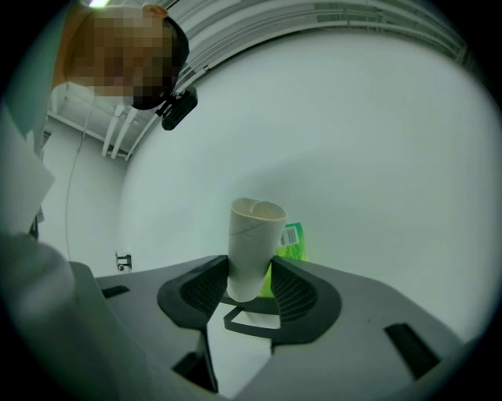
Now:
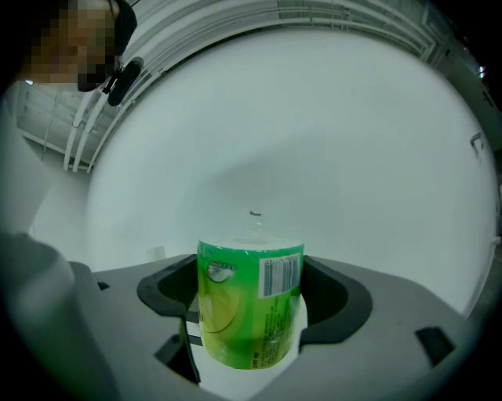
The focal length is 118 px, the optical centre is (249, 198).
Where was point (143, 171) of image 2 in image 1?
[203, 159]
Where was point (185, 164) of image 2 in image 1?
[259, 155]
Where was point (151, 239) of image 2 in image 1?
[212, 225]
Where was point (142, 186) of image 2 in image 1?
[202, 172]
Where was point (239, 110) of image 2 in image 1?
[313, 110]
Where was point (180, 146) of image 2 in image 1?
[250, 137]
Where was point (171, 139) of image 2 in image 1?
[237, 130]
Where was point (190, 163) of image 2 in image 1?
[265, 154]
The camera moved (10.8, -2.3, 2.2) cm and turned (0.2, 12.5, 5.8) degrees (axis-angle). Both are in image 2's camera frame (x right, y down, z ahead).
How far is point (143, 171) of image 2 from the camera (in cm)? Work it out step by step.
Match in image 1: (203, 159)
Lens distortion: too large to triangulate
Estimated depth ≈ 32.4 cm
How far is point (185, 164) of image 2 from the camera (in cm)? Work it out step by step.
Match in image 1: (259, 155)
Lens distortion: too large to triangulate
Estimated depth ≈ 26.4 cm
